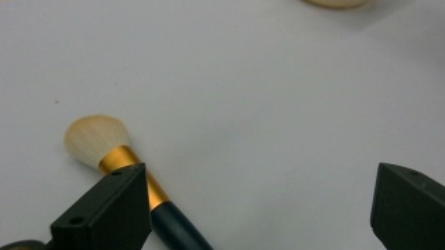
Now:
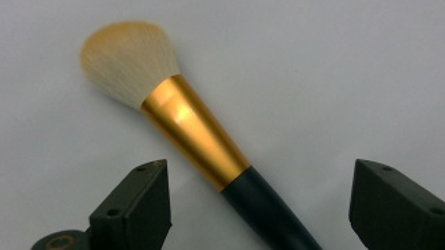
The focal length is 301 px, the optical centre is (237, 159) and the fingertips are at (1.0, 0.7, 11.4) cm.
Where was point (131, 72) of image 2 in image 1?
[96, 141]
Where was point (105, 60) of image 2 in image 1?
[80, 134]
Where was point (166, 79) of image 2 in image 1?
[118, 146]
